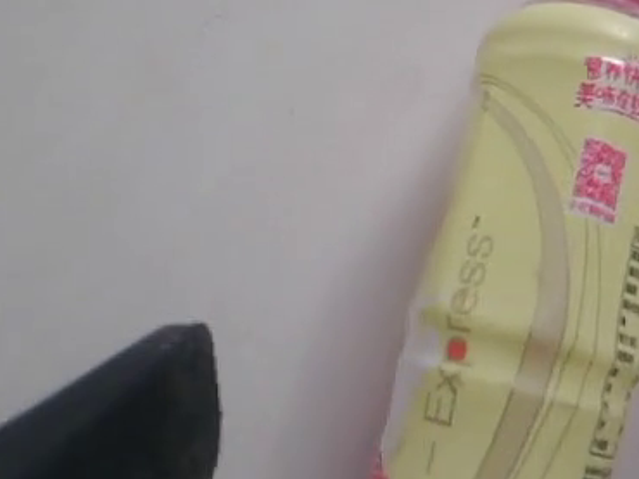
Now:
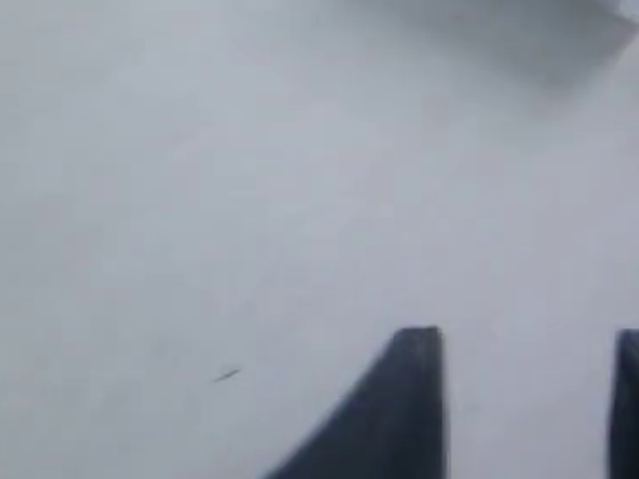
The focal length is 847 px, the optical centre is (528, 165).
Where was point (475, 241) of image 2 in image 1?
out of view
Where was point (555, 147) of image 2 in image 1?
out of view
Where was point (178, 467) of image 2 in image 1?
out of view
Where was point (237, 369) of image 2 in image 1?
out of view
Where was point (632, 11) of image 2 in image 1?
out of view
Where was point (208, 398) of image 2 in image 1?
out of view
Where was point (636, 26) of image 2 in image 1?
out of view
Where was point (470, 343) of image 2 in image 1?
out of view
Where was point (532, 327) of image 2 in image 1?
out of view
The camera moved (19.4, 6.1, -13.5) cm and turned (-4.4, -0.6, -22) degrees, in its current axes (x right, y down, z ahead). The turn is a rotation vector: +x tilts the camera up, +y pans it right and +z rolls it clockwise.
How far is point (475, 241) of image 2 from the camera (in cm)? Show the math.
Same point in image 1: out of view, so can't triangulate
Depth: about 37.6 cm
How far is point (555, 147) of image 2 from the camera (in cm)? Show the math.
Same point in image 1: out of view, so can't triangulate
Depth: about 38.6 cm
